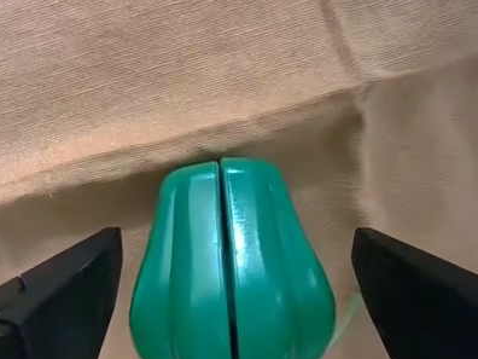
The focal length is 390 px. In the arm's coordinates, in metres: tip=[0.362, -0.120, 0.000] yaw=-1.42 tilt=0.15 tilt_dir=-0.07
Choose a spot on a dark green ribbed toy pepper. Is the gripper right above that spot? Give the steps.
Dark green ribbed toy pepper: at (233, 310)
Going straight down, the gripper lands at: (246, 248)
Error right in the picture ≈ -0.005 m
Error up in the picture ≈ -0.002 m
Picture right, in the arm's axes = (cos(yaw), sin(yaw)) = (cos(-1.42), sin(-1.42)) = (0.150, -0.989)
Picture up, in the arm's axes = (-sin(yaw), cos(yaw)) = (0.989, 0.150)
Move = error right × picture right + error up × picture up = -0.005 × (0.150, -0.989) + (-0.002) × (0.989, 0.150) = (-0.003, 0.005) m
New position = tip + move = (0.362, -0.120) + (-0.003, 0.005) = (0.359, -0.115) m
Length of the move = √((-0.003)² + 0.005²) = 0.006 m
Lined up (within 0.02 m)? 0.006 < 0.02, so yes
